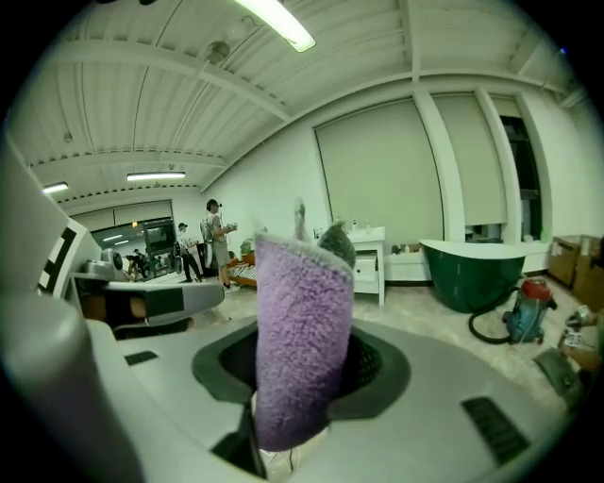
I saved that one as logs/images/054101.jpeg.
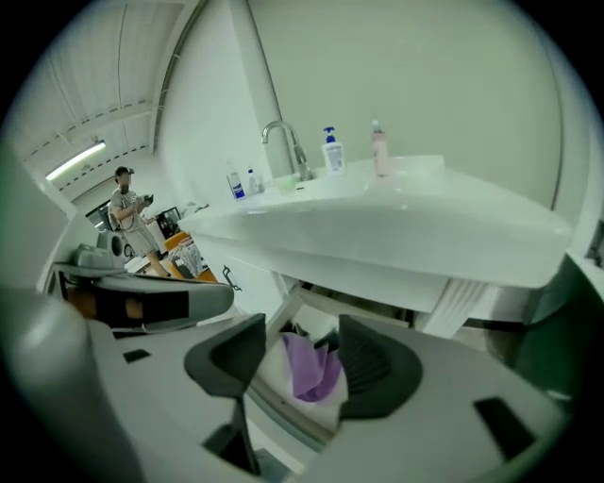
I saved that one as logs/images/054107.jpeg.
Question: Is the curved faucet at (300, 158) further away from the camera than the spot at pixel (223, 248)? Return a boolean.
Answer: True

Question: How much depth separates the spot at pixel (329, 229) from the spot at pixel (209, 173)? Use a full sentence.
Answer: Along the optical axis, the spot at pixel (209, 173) is offset behind the spot at pixel (329, 229) by 0.98 metres.

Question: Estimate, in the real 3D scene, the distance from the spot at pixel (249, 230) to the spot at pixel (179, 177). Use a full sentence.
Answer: Going straight from the spot at pixel (249, 230) to the spot at pixel (179, 177) covers 2.56 metres.

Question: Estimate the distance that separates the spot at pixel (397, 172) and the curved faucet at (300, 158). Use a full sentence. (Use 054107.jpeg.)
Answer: The distance of the spot at pixel (397, 172) from the curved faucet at (300, 158) is about 0.36 metres.

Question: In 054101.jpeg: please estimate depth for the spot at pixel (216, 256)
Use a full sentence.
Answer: The spot at pixel (216, 256) lies at roughly 2.31 metres from the camera.

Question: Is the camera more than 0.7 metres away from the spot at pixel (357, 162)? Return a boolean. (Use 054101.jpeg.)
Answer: True

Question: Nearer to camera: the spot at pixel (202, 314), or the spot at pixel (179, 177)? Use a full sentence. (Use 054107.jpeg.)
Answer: In the depth comparison of the spot at pixel (202, 314) and the spot at pixel (179, 177), the closer one is the spot at pixel (202, 314).

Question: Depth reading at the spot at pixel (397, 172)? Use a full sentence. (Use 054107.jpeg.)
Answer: From where the picture was taken, the spot at pixel (397, 172) is about 0.38 metres away.

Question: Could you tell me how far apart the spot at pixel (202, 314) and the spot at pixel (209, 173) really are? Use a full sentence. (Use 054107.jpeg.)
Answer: distance from the spot at pixel (202, 314) to the spot at pixel (209, 173) is roughly 1.44 metres

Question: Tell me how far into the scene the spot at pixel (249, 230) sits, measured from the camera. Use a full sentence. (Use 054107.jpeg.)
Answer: Seen from the camera, the spot at pixel (249, 230) lies at a depth of 0.18 metres.

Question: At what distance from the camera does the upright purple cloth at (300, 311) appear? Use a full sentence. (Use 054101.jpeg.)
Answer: The camera is separated from the upright purple cloth at (300, 311) by 0.07 metres.

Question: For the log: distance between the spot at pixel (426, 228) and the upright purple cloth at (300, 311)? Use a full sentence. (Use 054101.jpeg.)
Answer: distance from the spot at pixel (426, 228) to the upright purple cloth at (300, 311) is roughly 2.15 metres

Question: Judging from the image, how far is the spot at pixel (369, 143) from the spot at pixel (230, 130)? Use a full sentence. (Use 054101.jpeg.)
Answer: The 3D distance between the spot at pixel (369, 143) and the spot at pixel (230, 130) comes to 2.25 metres.

